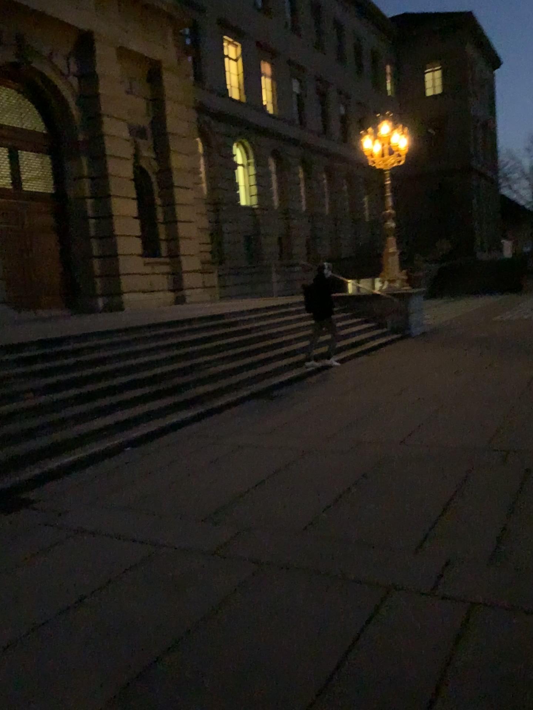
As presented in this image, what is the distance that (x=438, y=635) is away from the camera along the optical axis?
255cm

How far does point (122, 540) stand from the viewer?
12.6ft

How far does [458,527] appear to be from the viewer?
3598 mm

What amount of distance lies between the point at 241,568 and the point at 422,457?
2.21m

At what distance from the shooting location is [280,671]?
2.40m

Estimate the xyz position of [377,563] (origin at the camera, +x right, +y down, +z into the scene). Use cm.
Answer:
(61, 118, 323)

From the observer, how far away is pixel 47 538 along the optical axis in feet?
13.1

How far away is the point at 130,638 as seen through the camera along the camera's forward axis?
273cm

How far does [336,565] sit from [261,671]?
3.05ft

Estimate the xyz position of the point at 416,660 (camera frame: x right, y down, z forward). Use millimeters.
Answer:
(613, 1270, 2402)

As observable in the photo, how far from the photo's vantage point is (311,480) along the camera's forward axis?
4676mm

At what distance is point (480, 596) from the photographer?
9.24 feet

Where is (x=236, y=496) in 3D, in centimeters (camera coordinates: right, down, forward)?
(-22, 112, 445)

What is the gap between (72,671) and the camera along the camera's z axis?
2523mm
